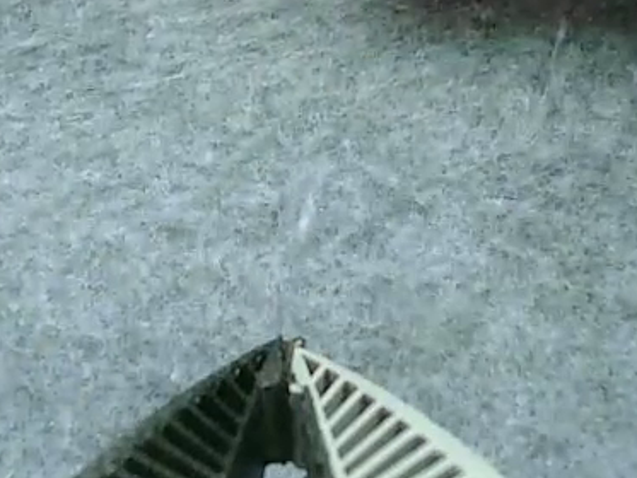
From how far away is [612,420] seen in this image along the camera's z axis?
0.155 m

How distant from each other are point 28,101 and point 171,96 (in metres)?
0.035

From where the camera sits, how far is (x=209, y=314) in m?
0.168

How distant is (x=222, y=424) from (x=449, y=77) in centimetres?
10.9

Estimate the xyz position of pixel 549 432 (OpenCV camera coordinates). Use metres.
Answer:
(0.047, 0.039, 0.155)

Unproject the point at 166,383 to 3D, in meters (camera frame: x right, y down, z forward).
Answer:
(-0.032, 0.030, 0.163)

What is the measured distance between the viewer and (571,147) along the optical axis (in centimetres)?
17.7

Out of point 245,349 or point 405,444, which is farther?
point 245,349

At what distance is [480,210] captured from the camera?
0.173 metres

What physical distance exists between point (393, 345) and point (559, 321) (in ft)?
0.117

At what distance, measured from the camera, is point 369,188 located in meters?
0.176

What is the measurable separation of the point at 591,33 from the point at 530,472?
4.15 inches

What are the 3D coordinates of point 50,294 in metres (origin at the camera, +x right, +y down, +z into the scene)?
(-0.059, 0.012, 0.171)

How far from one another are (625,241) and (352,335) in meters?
0.064

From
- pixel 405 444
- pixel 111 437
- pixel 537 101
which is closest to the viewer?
pixel 405 444

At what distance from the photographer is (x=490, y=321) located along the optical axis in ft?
0.537

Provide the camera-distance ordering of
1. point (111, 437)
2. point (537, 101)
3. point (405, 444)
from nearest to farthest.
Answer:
point (405, 444) < point (111, 437) < point (537, 101)

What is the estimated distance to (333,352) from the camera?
0.163 m

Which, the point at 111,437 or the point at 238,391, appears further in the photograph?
the point at 111,437

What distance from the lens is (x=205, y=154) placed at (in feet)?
0.595

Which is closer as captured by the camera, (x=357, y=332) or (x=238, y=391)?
(x=238, y=391)

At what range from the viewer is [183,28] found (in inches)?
7.65
